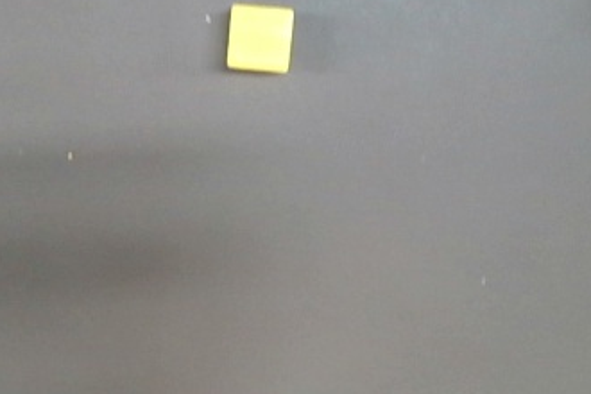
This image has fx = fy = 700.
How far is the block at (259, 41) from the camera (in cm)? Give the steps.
True span ~ 5.4 cm
Opposite edges: (257, 72), (262, 4)
Span in the image = sqrt((262 - 257)**2 + (72 - 4)**2) = 68 px
Depth = focal length * true span / span in the image = 700 * 5.4 / 68 = 55.6 cm
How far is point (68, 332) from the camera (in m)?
0.66
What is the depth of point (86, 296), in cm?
65.2
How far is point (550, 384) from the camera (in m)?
0.66
